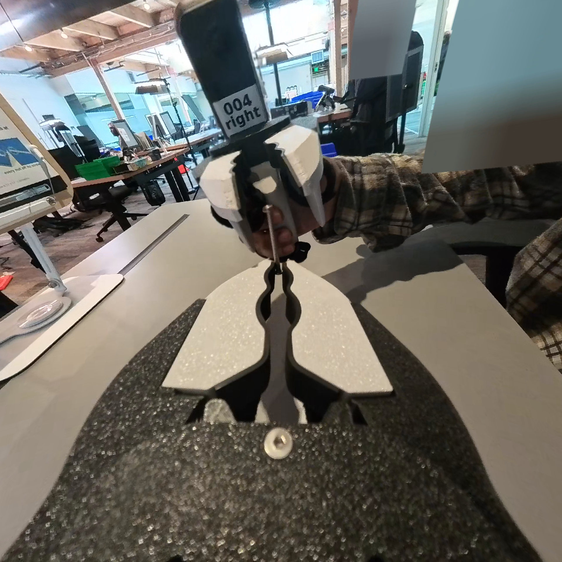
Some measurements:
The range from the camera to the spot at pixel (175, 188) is 321.0 centimeters.
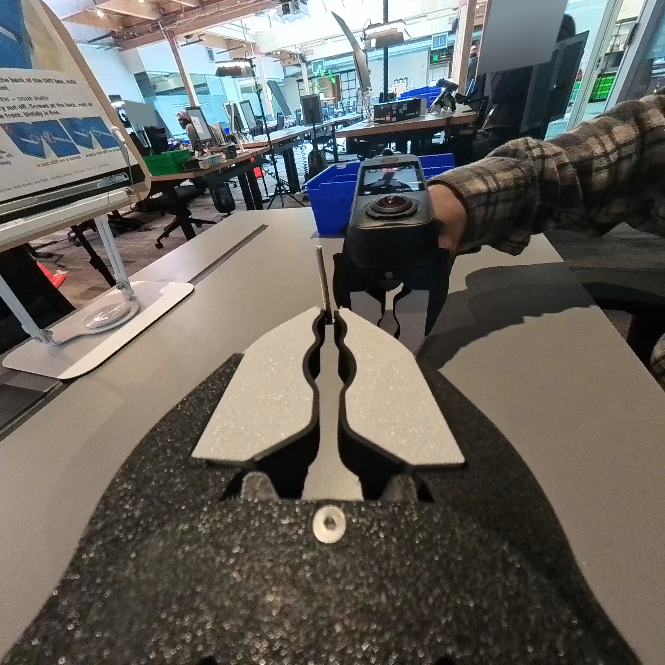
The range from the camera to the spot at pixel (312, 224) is 68.8 centimeters.
